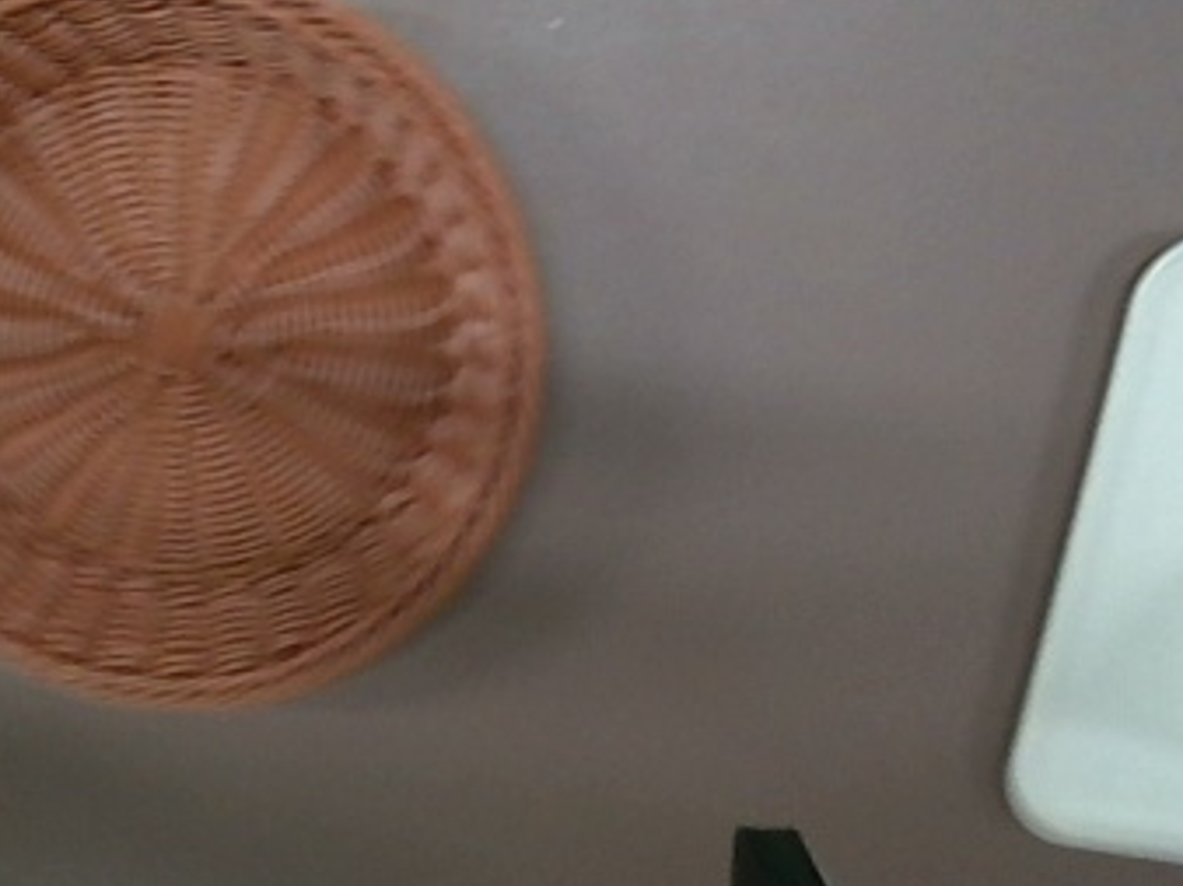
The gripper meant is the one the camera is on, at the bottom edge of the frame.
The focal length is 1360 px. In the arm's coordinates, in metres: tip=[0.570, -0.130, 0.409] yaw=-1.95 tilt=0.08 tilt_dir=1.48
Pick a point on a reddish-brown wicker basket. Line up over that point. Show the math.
Reddish-brown wicker basket: pixel (169, 323)
Where the gripper would land: (480, 367)
Gap right in the picture ~ -0.128 m
Gap up in the picture ~ 0.015 m
Picture right, in the arm's axes = (cos(yaw), sin(yaw)) = (cos(-1.95), sin(-1.95)) = (-0.370, -0.929)
Picture up, in the arm's axes = (-sin(yaw), cos(yaw)) = (0.929, -0.370)
Move = gap right * picture right + gap up * picture up = -0.128 * (-0.370, -0.929) + 0.015 * (0.929, -0.370) = (0.061, 0.113) m
Goal = tip + move = (0.570, -0.130) + (0.061, 0.113) = (0.631, -0.017) m
Distance to move = sqrt(0.061**2 + 0.113**2) = 0.128 m
Lined up before the move (within 0.02 m)? 0.128 >= 0.02, so no
